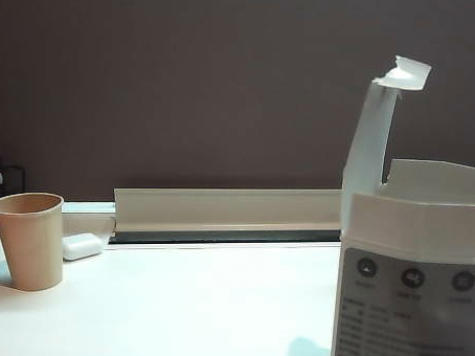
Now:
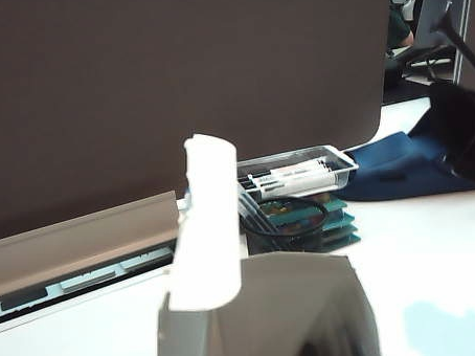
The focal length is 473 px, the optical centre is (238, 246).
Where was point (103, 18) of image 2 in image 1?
[332, 34]
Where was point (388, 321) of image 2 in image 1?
out of view
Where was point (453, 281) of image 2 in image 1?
out of view
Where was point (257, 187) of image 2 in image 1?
hidden
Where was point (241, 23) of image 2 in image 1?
[448, 59]
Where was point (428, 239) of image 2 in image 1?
out of view
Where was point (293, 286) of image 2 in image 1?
[447, 199]
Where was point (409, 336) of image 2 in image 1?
out of view
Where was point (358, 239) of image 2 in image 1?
out of view
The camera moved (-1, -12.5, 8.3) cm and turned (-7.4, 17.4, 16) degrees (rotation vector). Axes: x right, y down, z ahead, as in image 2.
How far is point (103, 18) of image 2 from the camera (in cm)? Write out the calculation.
Match in image 1: (332, 34)
Lens distortion: small
With the camera's turn undone = (332, 34) rotated by (7.4, -17.4, -16) degrees = (114, -44)
Shift in y = -44 - 18 = -62 px
Pixels from centre = -44 - 246 = -290 px
Depth = (focal length * move down - pixels from centre * move ahead) / shift = (473 * (-12.5) - (-290) * 8.3) / (-62) = (-5912.5 - (-2407)) / (-62) = -3505.5 / (-62) = 56.5 cm
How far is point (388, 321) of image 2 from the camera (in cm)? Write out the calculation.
Match in image 1: out of view, so can't triangulate
Depth ~ 48.0 cm
